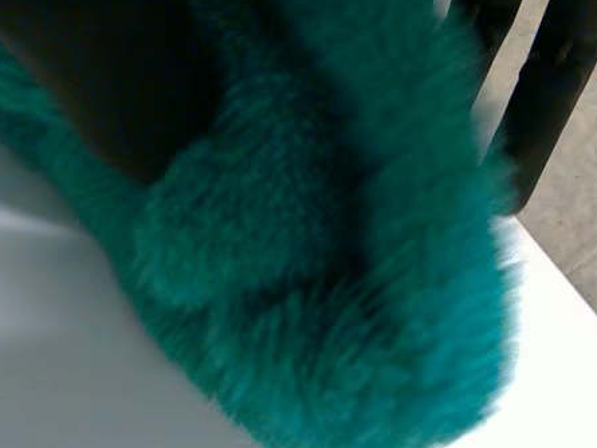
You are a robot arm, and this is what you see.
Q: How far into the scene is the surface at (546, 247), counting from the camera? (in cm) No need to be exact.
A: 63 centimeters.
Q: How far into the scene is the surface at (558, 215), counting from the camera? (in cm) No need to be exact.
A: 62 centimeters.
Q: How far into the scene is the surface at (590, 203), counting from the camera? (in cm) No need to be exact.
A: 60 centimeters.
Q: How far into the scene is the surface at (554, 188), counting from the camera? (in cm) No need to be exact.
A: 63 centimeters.
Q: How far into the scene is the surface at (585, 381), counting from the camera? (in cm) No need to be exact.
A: 35 centimeters.
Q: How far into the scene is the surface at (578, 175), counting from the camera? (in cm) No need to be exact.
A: 62 centimeters.
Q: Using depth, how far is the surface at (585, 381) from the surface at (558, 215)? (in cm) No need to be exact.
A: 33 centimeters.
